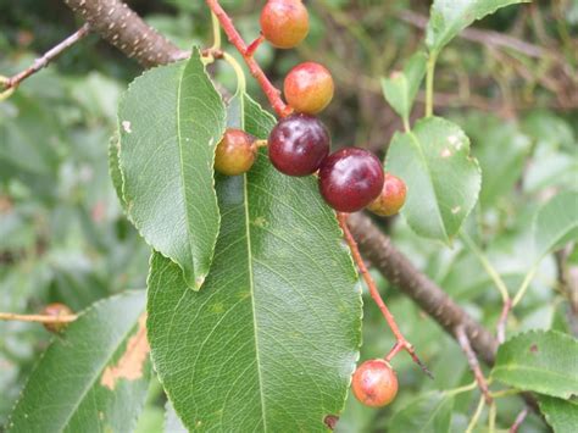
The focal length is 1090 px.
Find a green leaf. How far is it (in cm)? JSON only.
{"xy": [172, 162], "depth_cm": 15.6}
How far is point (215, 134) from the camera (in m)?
0.156
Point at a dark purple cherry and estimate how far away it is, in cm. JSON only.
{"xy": [350, 179], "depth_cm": 15.5}
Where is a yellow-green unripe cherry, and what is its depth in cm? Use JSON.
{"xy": [309, 88], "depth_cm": 15.7}
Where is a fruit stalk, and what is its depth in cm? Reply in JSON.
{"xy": [378, 298], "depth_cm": 16.6}
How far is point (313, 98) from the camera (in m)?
0.158
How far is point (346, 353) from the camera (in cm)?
16.3
